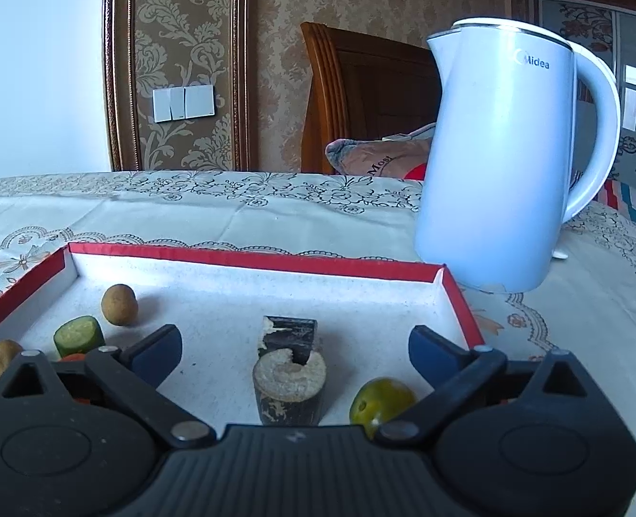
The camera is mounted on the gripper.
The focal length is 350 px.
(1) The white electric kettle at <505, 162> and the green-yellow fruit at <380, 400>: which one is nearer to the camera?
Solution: The green-yellow fruit.
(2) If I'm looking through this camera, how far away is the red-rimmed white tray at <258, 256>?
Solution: Approximately 0.260 metres.
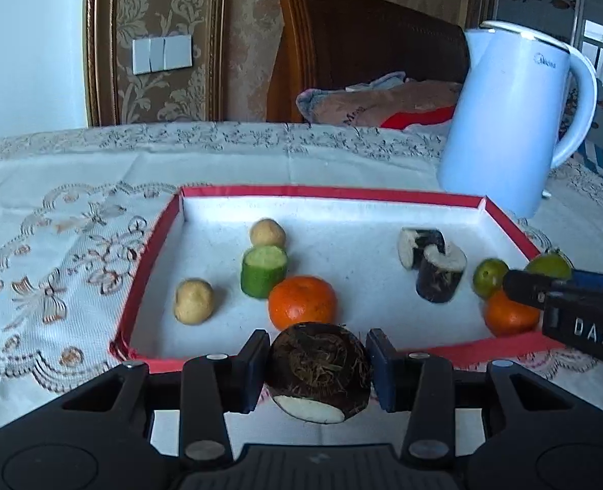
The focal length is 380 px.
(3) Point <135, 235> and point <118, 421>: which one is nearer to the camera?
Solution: Point <118, 421>.
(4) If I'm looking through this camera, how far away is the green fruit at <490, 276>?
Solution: Approximately 0.271 metres.
